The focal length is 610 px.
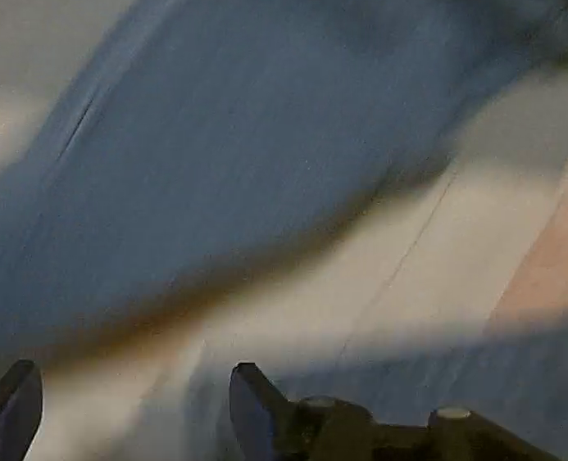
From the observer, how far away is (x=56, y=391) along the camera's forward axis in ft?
0.81

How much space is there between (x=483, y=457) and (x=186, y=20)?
0.27m

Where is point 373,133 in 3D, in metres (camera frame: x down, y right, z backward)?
(-0.047, 0.045, -0.303)

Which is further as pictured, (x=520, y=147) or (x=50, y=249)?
(x=520, y=147)

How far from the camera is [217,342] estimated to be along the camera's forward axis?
0.27m

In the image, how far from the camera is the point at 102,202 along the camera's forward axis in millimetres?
269

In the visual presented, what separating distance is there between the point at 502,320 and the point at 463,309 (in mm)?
25

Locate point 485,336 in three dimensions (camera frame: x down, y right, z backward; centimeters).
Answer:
(5.3, 10.5, -30.3)

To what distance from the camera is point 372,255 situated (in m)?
0.30

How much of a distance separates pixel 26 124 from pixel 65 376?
12.2 centimetres

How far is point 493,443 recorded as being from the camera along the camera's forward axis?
91 mm

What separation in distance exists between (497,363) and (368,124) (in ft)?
0.45

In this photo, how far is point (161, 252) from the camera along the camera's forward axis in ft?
0.88

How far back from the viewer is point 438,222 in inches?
12.36

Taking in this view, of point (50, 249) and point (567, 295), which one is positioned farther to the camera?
point (567, 295)

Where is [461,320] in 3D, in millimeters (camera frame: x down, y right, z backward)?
(45, 92, -303)

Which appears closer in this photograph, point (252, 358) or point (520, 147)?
point (252, 358)

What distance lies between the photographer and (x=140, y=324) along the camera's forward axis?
0.26 m

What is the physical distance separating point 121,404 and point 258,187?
116mm

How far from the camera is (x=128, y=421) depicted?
25.5 cm

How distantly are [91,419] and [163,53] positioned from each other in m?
0.18
